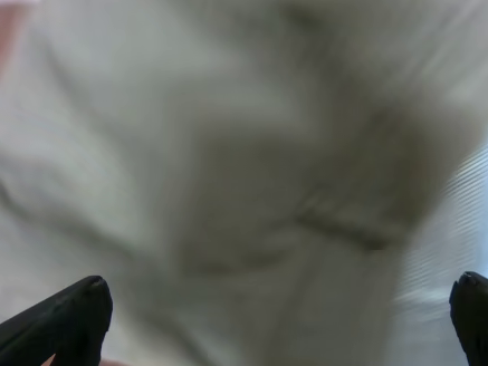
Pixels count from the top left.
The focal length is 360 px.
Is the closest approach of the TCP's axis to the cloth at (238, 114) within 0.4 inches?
no
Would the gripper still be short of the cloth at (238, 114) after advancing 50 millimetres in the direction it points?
yes
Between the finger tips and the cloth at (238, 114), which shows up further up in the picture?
the cloth at (238, 114)
